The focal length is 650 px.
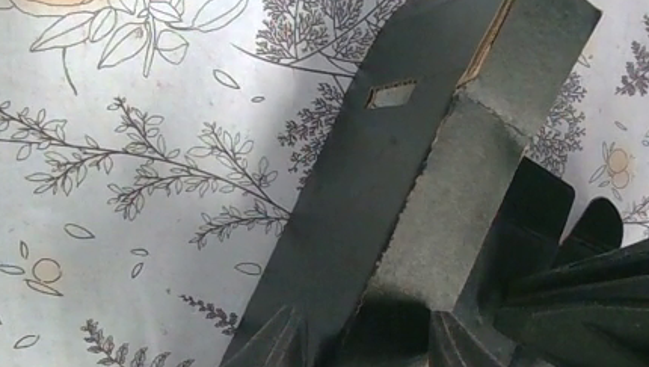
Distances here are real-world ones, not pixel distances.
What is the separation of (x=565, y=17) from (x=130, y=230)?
0.134m

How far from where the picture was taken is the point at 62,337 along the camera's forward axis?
0.194m

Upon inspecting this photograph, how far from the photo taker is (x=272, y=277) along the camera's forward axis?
0.198 metres

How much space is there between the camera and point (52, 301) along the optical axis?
0.192 m

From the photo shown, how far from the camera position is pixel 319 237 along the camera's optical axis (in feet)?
0.589

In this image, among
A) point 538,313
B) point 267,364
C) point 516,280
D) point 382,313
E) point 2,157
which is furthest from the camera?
point 516,280

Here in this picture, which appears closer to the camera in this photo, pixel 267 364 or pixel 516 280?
pixel 267 364

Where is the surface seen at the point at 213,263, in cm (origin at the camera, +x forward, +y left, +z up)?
(20.6, 3.4, -2.5)

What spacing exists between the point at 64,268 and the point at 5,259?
15 millimetres

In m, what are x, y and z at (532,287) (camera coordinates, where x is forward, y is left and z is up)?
(0.228, -0.075, -0.038)

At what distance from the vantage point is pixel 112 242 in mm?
197

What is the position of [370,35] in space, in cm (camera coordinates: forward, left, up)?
(21.8, -1.6, 4.8)

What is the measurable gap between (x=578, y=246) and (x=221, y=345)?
141 millimetres

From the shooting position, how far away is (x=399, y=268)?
142mm

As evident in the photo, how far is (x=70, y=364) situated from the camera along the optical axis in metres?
0.195

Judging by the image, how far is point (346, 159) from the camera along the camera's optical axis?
189mm

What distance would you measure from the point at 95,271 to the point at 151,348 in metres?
0.029

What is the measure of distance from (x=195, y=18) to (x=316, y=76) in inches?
1.58

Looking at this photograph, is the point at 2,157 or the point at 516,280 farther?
the point at 516,280

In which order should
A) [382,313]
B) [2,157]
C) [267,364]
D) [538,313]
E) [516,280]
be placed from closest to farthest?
[267,364], [382,313], [2,157], [538,313], [516,280]

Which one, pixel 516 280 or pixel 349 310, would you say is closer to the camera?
pixel 349 310

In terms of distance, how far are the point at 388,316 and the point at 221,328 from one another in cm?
8.3

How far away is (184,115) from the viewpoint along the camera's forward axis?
201 mm
